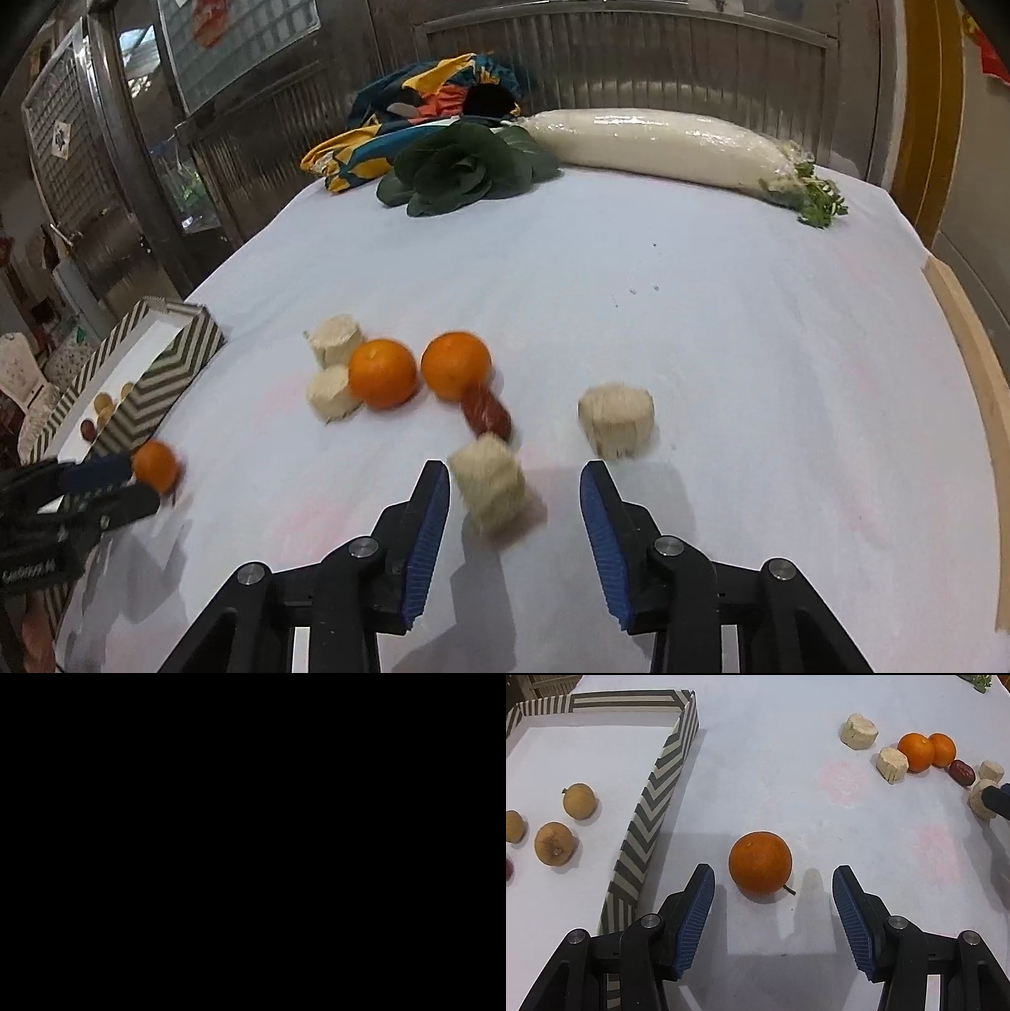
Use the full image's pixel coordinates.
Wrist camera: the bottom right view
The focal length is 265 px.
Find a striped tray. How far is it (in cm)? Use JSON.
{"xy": [656, 781], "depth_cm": 13.3}
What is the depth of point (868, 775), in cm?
19.5
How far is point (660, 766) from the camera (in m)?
0.14
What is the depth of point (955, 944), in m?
0.06
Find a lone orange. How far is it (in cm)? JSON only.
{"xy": [760, 869], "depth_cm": 11.9}
